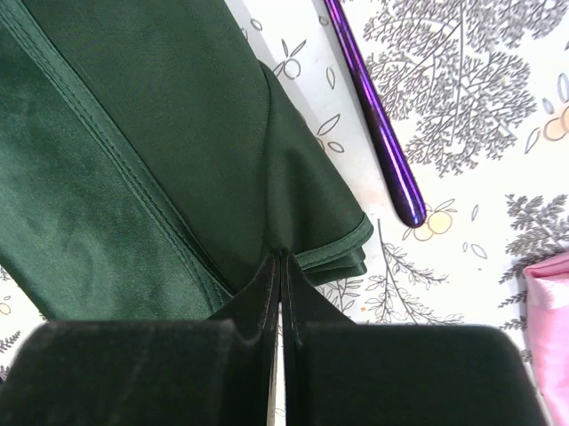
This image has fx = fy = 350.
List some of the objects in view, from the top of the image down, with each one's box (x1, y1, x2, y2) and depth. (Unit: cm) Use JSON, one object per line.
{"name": "purple metallic stick", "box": [324, 0, 427, 227], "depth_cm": 14.0}
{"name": "pink cloth", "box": [524, 252, 569, 426], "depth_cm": 13.4}

